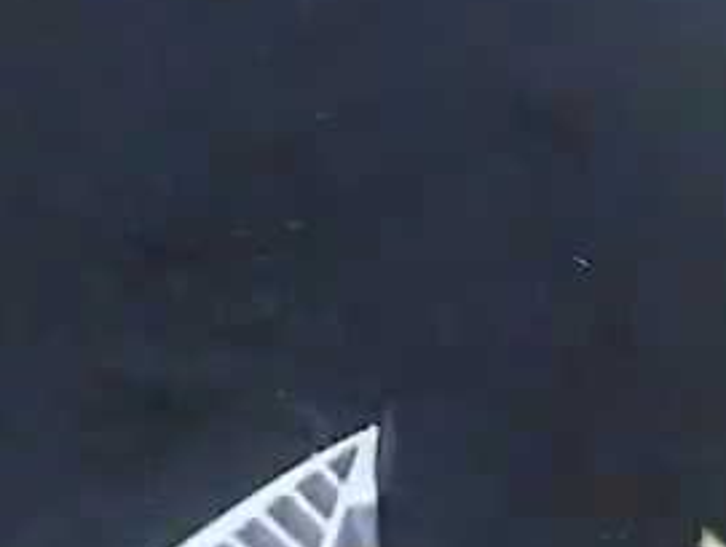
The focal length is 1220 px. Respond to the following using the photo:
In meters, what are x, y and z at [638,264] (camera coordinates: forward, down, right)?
(0.303, -0.002, 0.070)

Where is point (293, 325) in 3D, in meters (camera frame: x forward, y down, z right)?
(0.266, 0.011, -0.015)

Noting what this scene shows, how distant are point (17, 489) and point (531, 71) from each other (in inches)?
7.34

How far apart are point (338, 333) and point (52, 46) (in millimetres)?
106

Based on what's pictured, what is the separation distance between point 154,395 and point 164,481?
20 millimetres

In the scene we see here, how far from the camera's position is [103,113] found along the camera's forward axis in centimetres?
29.5

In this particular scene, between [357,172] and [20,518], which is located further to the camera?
[357,172]

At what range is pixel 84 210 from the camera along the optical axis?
0.275m

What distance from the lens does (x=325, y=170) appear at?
0.300 m

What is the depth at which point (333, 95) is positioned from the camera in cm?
31.8

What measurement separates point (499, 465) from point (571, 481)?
0.63 inches

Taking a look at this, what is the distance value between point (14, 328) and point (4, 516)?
0.138 ft

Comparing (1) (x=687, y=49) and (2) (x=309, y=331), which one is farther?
(1) (x=687, y=49)

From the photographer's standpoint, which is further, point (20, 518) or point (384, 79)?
point (384, 79)

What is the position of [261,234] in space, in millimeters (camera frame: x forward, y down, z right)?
(281, -9, -23)

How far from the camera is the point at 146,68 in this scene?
1.015ft

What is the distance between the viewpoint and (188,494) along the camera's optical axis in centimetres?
23.4

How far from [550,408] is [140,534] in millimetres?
91

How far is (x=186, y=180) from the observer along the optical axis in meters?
0.287

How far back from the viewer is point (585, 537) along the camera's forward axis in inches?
9.68

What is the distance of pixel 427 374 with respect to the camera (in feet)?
0.870
